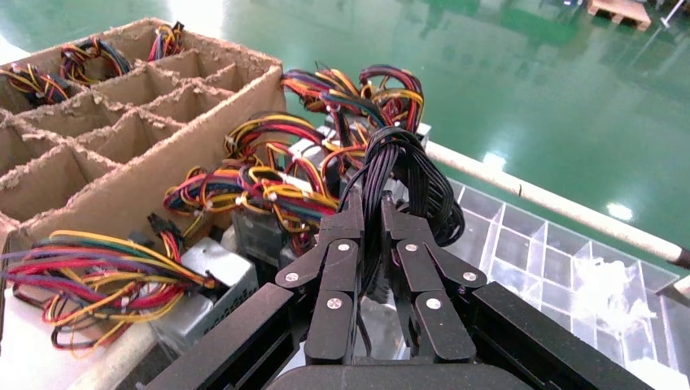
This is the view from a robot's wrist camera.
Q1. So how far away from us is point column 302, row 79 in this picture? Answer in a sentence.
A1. Seen from the camera, point column 302, row 79 lies at a depth of 20.5 in.

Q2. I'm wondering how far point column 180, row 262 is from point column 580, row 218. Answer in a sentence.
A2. In the real scene, point column 580, row 218 and point column 180, row 262 are separated by 24.4 in, point to point.

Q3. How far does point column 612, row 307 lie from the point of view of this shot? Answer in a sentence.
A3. The z-distance from the camera to point column 612, row 307 is 18.9 in.

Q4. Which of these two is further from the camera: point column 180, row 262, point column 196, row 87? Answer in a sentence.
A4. Comparing point column 180, row 262 with point column 196, row 87, the object at greater depth is point column 196, row 87.

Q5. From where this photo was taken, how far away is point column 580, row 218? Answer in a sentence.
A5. In camera coordinates, point column 580, row 218 has a depth of 23.7 in.

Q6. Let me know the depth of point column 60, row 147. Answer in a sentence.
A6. The camera sees point column 60, row 147 at a depth of 14.5 in.

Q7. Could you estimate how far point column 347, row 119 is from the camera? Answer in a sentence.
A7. From the lens, point column 347, row 119 is about 18.3 in away.

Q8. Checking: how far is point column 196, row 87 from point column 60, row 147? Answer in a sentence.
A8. A straight line from point column 196, row 87 to point column 60, row 147 would be 7.5 in long.

